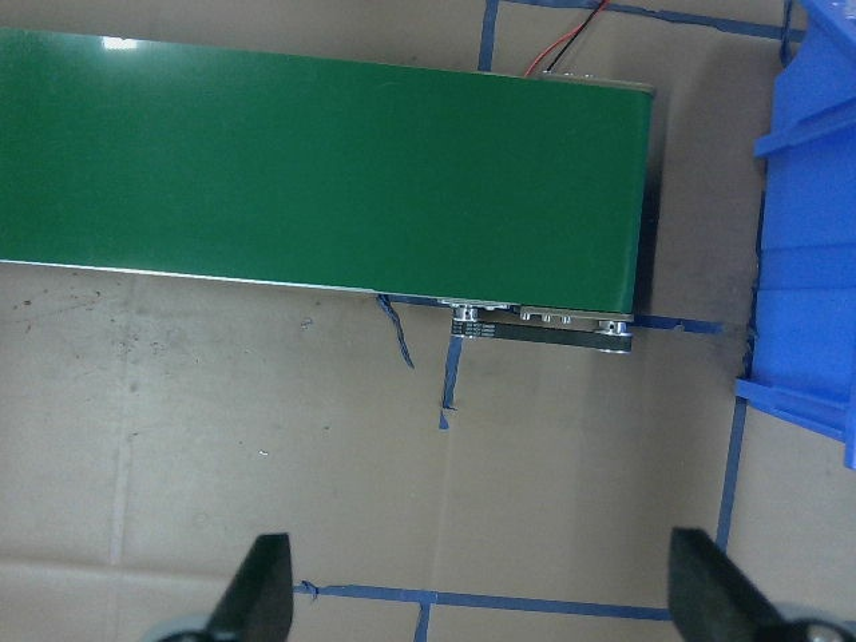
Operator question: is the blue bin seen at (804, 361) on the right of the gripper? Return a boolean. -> True
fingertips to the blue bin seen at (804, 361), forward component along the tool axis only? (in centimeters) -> About 27.2cm.
